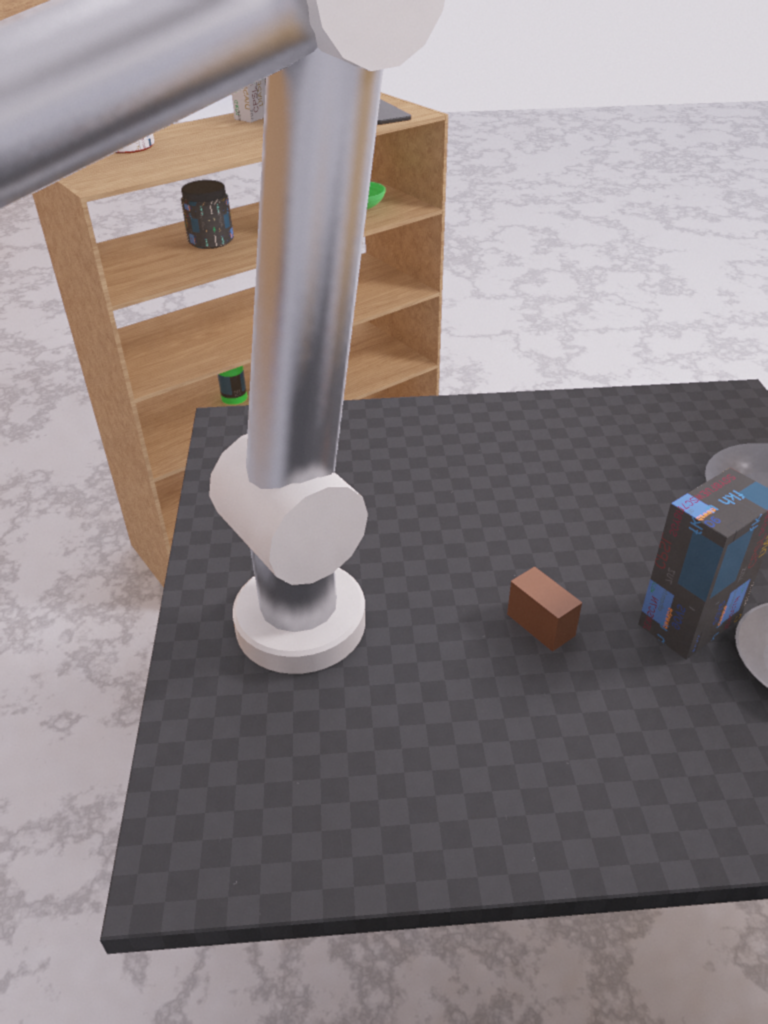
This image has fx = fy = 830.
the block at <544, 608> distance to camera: 0.863 m
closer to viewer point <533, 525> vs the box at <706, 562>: the box at <706, 562>
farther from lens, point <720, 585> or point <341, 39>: point <720, 585>
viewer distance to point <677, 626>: 0.861 m
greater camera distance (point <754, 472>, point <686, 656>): point <754, 472>
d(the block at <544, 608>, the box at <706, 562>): 0.166 m
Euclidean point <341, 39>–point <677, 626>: 0.630 m
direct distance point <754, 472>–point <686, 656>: 0.364 m
